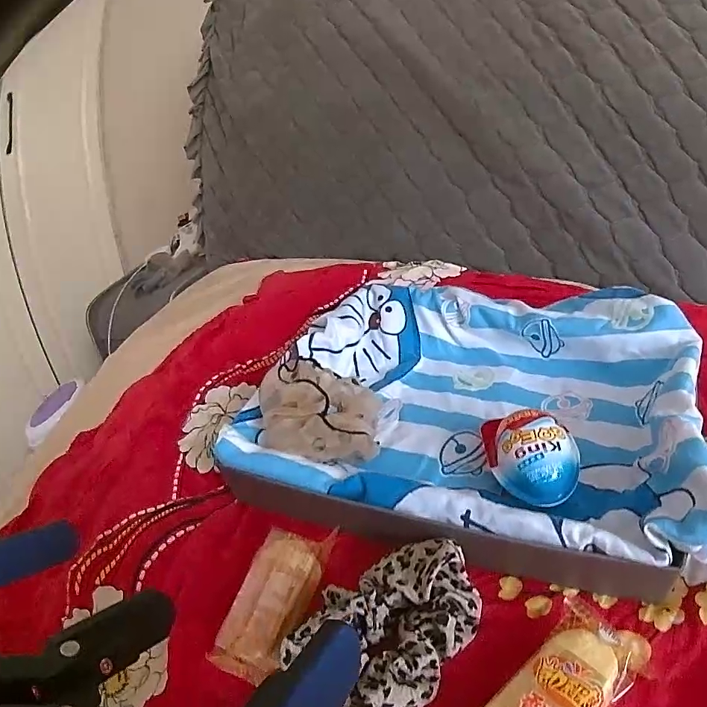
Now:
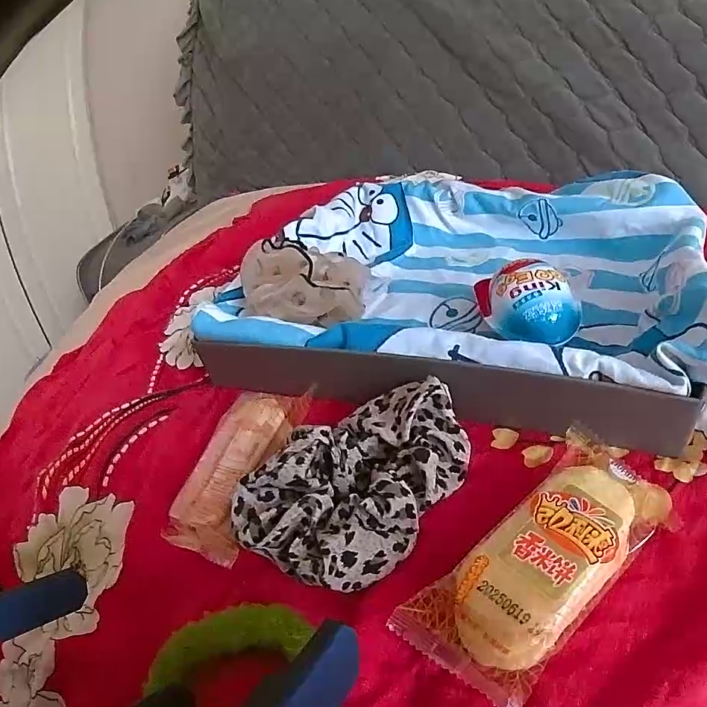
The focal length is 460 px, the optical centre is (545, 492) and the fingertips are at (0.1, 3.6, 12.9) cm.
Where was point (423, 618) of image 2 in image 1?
out of view
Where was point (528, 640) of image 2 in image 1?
out of view
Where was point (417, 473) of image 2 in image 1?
[437, 631]
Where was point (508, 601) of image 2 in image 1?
out of view
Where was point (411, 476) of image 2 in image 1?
[432, 632]
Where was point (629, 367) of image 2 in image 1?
[619, 541]
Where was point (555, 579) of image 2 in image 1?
out of view
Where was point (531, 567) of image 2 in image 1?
out of view
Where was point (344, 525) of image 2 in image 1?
[381, 680]
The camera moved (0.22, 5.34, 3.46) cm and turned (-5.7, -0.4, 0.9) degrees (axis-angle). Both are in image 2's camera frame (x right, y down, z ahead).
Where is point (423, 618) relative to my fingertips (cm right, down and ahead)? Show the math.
In image 1: out of view, so can't triangulate
Depth by eye ~ 14.8 cm
Right of the camera ~ -4.1 cm
Down from the camera ~ 4.3 cm
From the fingertips = (right, down, depth) - fingertips = (-4.1, 4.3, 14.8) - (0.1, 3.6, 12.9) = (-4.2, 0.7, 1.9) cm
Is that point where the fingertips would close? no
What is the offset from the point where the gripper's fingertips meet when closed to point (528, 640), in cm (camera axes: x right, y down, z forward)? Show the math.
In image 1: out of view, so can't triangulate
Depth by eye ~ 13.8 cm
Right of the camera ~ -0.5 cm
Down from the camera ~ 4.6 cm
From the fingertips = (right, down, depth) - fingertips = (-0.5, 4.6, 13.8) - (0.1, 3.6, 12.9) = (-0.6, 1.0, 0.9) cm
Is that point where the fingertips would close? maybe
